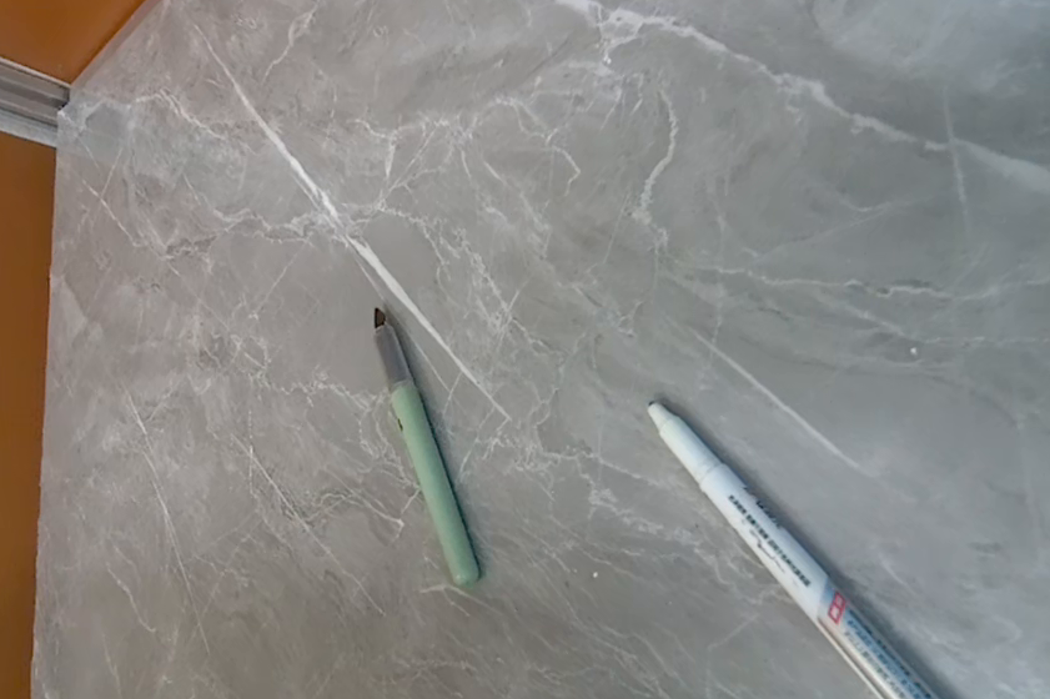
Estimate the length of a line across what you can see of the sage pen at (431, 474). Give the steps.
Physical size ≈ 12.0 cm
Edge pixels: (374, 312), (470, 585)
Apparent size = √((470 - 374)² + (585 - 312)²) = 289 px
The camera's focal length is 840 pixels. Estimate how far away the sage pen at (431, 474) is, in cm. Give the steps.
Distance from the camera = focal length · physical size / apparent size = 840 · 12.0 / 289 = 34.9 cm
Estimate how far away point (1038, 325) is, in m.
0.20
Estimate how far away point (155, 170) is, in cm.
55.7
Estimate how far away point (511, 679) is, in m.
0.30
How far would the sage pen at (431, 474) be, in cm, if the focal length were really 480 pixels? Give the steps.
Distance from the camera = focal length · physical size / apparent size = 480 · 12.0 / 289 = 19.9 cm
